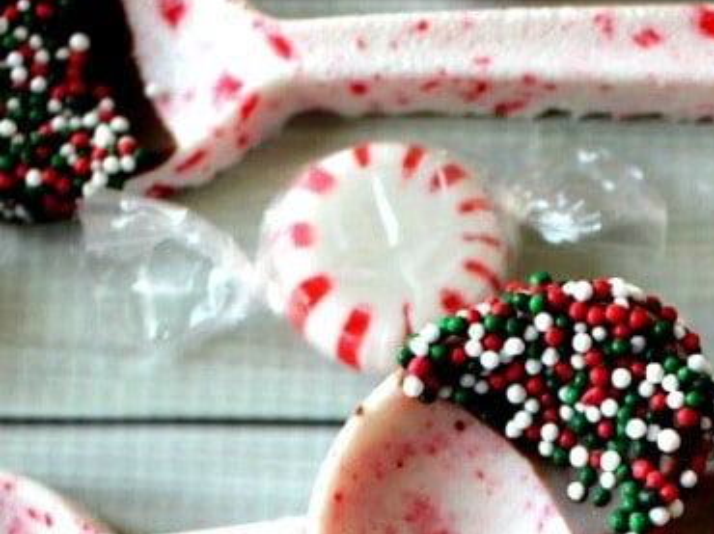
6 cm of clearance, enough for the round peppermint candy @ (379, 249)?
yes
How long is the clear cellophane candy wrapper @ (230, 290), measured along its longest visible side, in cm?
5.8
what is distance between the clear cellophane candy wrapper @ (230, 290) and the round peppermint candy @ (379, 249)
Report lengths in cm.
1.6
